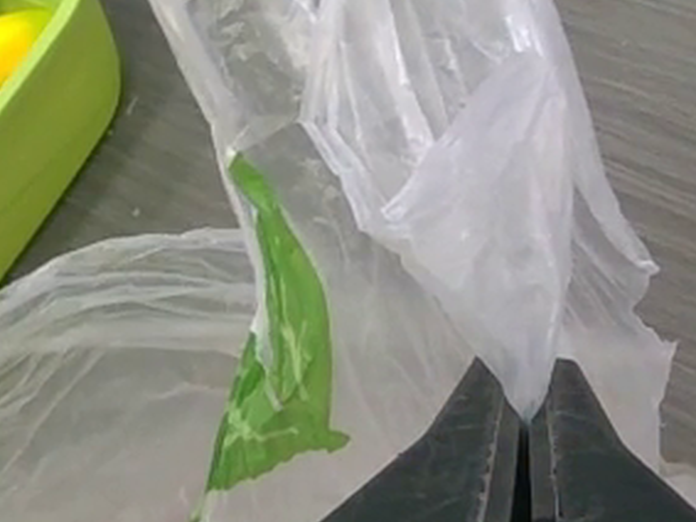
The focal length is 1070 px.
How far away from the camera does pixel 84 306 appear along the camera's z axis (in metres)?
0.49

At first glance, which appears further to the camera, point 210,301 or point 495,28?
point 210,301

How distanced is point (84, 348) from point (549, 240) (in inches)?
15.05

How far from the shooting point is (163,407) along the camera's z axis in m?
0.46

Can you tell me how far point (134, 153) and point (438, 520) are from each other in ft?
1.56

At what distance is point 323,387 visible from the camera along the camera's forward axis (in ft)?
0.54

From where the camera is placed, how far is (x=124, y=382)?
46.8cm

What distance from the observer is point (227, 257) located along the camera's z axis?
48.8 cm

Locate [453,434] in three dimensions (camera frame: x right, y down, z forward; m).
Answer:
(0.011, 0.018, 0.111)

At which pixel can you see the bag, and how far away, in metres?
(333, 82), 0.132 metres

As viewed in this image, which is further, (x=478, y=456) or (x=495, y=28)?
(x=495, y=28)

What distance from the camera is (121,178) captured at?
21.25 inches

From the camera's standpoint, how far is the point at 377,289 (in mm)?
150

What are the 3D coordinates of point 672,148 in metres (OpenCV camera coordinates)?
(0.139, -0.048, 0.440)

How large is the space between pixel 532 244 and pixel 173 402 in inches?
13.72

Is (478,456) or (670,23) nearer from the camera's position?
(478,456)

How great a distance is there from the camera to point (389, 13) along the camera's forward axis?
13.2 centimetres
